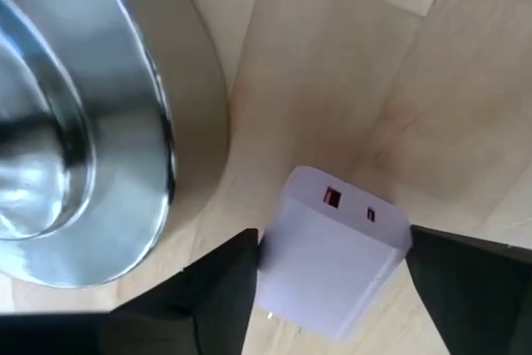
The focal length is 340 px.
| true width of the white adapter at <337, 239> | 4 cm |
